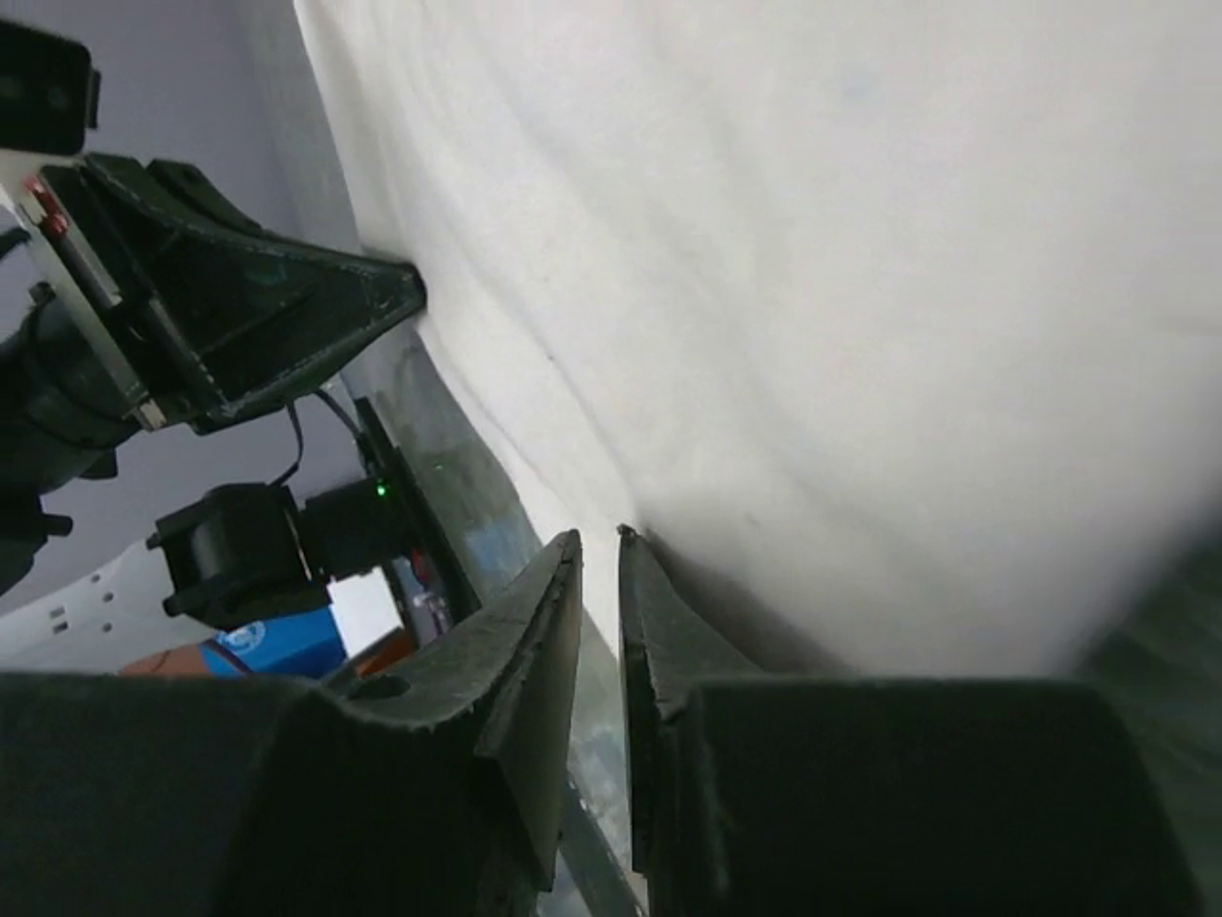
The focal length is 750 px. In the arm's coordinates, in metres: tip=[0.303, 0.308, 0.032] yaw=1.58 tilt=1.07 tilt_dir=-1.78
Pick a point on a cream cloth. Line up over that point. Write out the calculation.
Cream cloth: at (860, 289)
Going straight down, the gripper lands at: (625, 537)
Error right in the image ≈ 0.045 m
Error up in the image ≈ 0.075 m
Image right, in the arm's axes = (cos(yaw), sin(yaw)) = (cos(1.58), sin(1.58)) = (-0.009, 1.000)
Image up, in the arm's axes = (-sin(yaw), cos(yaw)) = (-1.000, -0.009)
Move = error right × image right + error up × image up = 0.045 × (-0.009, 1.000) + 0.075 × (-1.000, -0.009) = (-0.075, 0.044) m
Goal = tip + move = (0.303, 0.308) + (-0.075, 0.044) = (0.228, 0.352) m
Length of the move = √((-0.075)² + 0.044²) = 0.087 m
Lined up before moving (within 0.02 m)? 0.087 ≥ 0.02, so no
